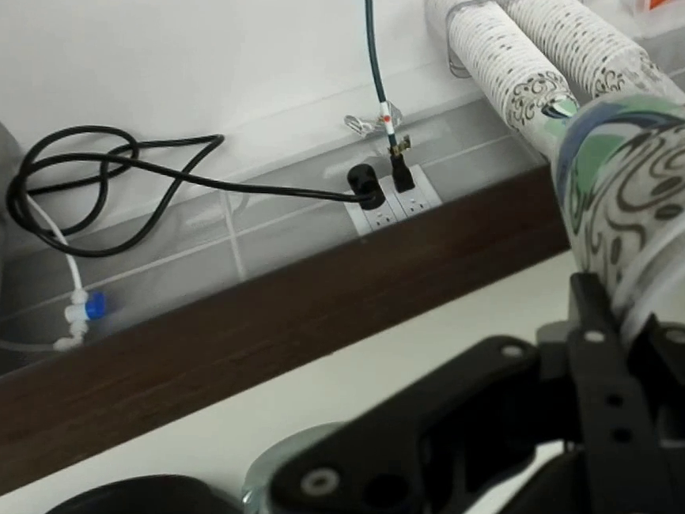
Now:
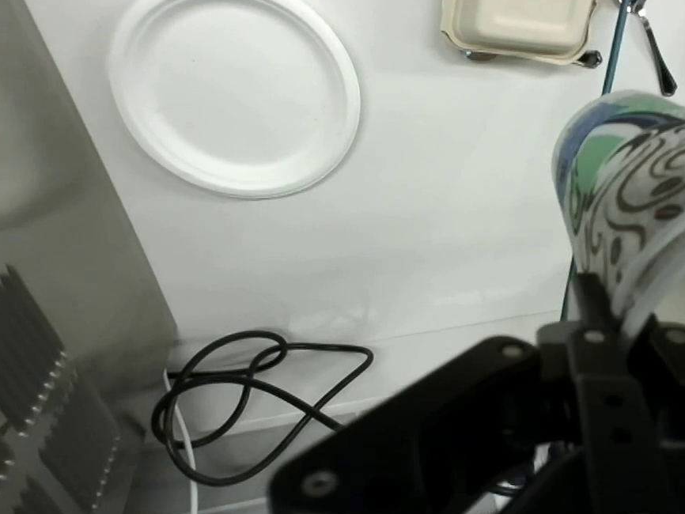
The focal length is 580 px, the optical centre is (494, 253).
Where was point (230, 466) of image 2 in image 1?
[104, 244]
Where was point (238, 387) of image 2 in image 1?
[95, 187]
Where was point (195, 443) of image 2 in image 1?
[65, 231]
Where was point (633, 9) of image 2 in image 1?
out of view
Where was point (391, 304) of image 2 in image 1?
[229, 85]
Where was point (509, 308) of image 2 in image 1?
[350, 76]
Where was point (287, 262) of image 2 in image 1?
[101, 51]
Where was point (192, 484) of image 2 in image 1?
[68, 258]
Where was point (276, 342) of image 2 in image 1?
[124, 139]
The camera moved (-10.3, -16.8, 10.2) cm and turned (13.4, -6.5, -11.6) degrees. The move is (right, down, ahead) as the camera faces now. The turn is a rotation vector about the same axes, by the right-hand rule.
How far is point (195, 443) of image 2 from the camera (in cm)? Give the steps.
Match in image 1: (65, 231)
Lens distortion: small
Corrected for the turn = (65, 231) rotated by (-13.4, 6.5, 11.6) degrees = (157, 289)
Disparity in y = 289 − 443 = -154 px
Pixels from centre = 289 − 253 = 36 px
Depth = (focal length × move down − pixels from centre × move ahead) ÷ disparity = (580 × (-16.8) − 36 × 10.2) ÷ (-154) = (-9744 − 367.2) ÷ (-154) = -10111.2 ÷ (-154) = 65.7 cm
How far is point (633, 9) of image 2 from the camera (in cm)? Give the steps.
Match in image 1: out of view, so can't triangulate
Estimated depth ≈ 60.8 cm
